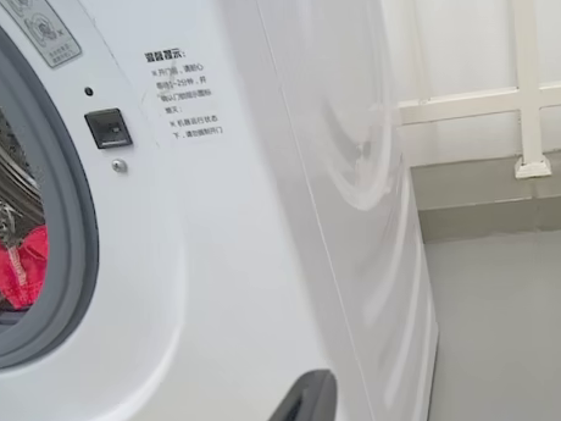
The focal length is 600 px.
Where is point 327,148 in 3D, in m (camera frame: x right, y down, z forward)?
(0.036, -0.046, 0.462)

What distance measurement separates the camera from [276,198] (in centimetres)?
37.2

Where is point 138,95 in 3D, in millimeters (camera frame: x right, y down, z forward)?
(-74, -61, 368)

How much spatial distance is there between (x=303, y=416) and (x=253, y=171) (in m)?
0.283

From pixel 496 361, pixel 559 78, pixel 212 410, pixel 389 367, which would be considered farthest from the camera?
pixel 559 78

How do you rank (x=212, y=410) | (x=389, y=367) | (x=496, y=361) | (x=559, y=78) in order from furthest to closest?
1. (x=559, y=78)
2. (x=496, y=361)
3. (x=389, y=367)
4. (x=212, y=410)

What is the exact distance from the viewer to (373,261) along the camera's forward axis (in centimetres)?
55.0

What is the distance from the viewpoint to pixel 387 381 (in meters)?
0.556

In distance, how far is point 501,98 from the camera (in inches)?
44.32

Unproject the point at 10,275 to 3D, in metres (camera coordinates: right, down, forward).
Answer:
(-0.224, 0.058, 0.578)

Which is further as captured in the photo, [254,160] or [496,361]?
[496,361]

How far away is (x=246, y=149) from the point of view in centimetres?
36.2

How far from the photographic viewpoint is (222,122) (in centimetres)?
35.9

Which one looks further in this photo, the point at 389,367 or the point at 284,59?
the point at 389,367

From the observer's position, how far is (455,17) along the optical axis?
1146 millimetres

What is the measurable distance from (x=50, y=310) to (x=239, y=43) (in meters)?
0.257

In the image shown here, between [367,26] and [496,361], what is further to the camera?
[496,361]

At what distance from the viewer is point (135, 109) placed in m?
0.392

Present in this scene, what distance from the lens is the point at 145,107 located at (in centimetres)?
36.9

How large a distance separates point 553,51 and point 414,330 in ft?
2.364

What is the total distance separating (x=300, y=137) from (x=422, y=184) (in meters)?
0.869

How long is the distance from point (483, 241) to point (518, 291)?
195 millimetres

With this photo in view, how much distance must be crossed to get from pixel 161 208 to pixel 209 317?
0.078m
